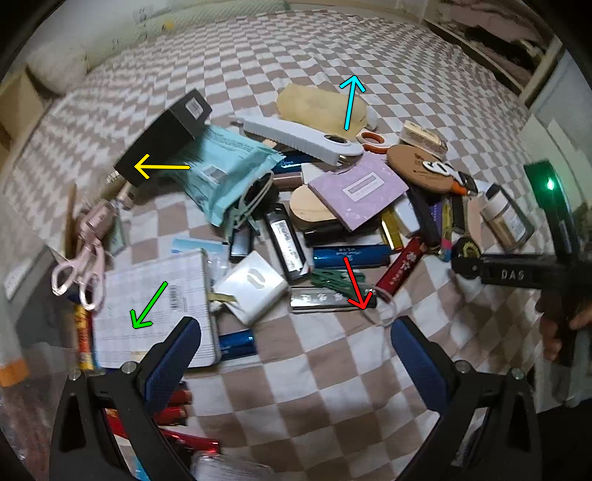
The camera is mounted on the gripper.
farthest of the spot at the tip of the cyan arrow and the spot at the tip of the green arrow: the spot at the tip of the cyan arrow
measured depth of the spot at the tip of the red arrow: 7.5 inches
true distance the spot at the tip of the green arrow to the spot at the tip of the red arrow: 8.2 inches
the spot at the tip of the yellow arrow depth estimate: 7.3 inches
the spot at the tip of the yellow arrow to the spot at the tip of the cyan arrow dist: 16.7 inches
